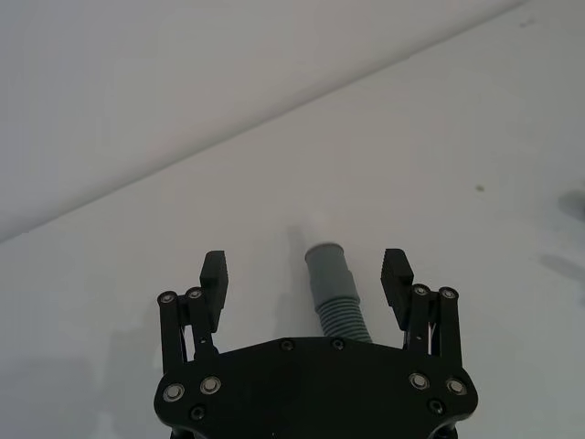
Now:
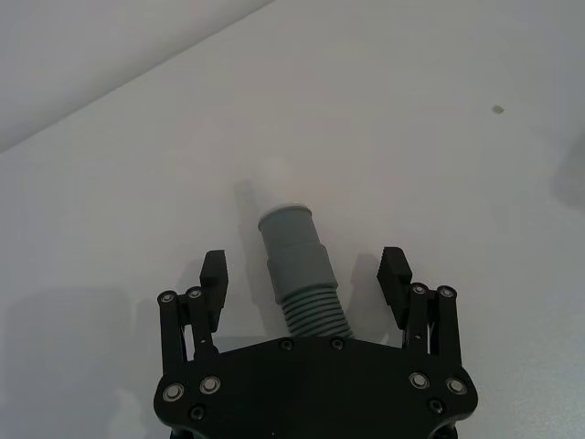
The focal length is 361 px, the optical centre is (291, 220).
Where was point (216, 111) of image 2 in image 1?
[277, 185]
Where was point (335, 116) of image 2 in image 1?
[360, 194]
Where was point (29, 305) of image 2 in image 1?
[148, 303]
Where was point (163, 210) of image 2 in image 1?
[239, 249]
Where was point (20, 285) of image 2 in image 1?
[142, 290]
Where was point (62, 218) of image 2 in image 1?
[171, 248]
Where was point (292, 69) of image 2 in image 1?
[330, 159]
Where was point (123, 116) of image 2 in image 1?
[213, 184]
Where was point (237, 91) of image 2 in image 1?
[292, 172]
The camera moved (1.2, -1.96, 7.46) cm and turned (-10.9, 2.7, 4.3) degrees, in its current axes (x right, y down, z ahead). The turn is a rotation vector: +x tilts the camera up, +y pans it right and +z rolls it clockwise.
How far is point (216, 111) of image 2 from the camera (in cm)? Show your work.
Same point in image 1: (277, 185)
Lens distortion: small
Without the rotation = (277, 185) rotated by (10.9, -2.7, -4.3) degrees = (254, 115)
Disparity in x = 254 - 216 = 38 px
Pixels from centre = 254 - 291 = -37 px
Depth = (focal length × move right - pixels from centre × move ahead) / disparity = (361 × 1.2 - (-37) × 7.46) / 38 = (433.2 - (-276.02)) / 38 = 709.22 / 38 = 18.7 cm
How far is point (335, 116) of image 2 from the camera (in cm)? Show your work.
Same point in image 1: (360, 194)
Lens distortion: small
Without the rotation = (360, 194) rotated by (10.9, -2.7, -4.3) degrees = (340, 119)
Disparity in x = 340 - 335 = 5 px, too small to triangulate
Depth by eye ≈ 18.8 cm
